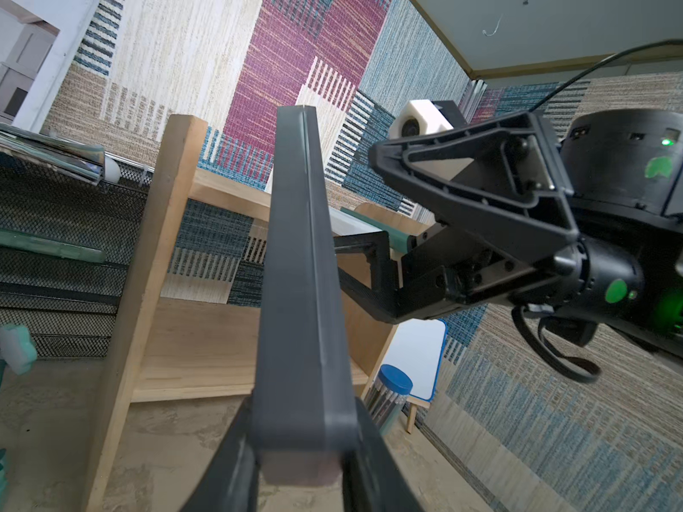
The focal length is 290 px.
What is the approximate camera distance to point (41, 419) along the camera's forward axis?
0.398 metres

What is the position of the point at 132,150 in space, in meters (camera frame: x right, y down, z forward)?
(-0.389, -0.184, 0.482)

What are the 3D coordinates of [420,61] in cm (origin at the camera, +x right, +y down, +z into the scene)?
(20.5, -48.8, 78.6)

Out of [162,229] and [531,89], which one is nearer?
[162,229]

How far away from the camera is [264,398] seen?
65mm

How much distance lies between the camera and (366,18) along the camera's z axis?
648 millimetres

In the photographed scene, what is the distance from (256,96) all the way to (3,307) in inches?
23.17

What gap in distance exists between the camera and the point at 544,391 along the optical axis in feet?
2.405

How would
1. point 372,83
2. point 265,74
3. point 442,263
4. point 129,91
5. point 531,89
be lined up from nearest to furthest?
point 442,263, point 129,91, point 265,74, point 372,83, point 531,89

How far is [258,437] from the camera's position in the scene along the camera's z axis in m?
0.061

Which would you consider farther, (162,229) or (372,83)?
(372,83)

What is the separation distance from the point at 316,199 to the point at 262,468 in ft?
0.274

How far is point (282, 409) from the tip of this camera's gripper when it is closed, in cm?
3.5

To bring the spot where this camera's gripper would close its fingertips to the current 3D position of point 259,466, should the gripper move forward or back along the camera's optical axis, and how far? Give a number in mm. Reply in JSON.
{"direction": "back", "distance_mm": 28}

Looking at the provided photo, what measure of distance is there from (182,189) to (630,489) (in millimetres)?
916

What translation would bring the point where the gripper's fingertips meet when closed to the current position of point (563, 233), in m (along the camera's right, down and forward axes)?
(0.097, -0.056, 0.026)

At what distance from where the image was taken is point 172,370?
12.46 inches

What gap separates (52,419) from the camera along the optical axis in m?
0.405

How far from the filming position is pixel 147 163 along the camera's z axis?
1.649ft

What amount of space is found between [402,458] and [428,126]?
2.341 feet

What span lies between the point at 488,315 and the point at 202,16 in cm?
90.9

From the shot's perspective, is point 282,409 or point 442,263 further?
point 442,263

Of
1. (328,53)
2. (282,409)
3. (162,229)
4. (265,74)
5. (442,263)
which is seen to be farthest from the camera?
(328,53)

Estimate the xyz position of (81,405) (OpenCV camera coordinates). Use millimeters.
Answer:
(-451, 244, 447)

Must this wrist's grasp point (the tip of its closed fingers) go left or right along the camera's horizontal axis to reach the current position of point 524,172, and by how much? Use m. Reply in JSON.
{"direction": "right", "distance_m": 0.091}

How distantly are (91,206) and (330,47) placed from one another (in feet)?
1.873

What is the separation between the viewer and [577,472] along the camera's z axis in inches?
26.87
